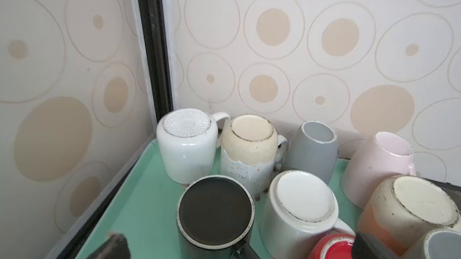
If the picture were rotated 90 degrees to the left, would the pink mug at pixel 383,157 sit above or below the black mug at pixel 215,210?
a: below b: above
b
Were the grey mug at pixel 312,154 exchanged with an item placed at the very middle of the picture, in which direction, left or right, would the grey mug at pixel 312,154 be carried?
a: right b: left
b
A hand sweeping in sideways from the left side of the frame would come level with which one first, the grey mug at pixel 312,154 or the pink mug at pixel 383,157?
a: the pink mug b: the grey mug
b
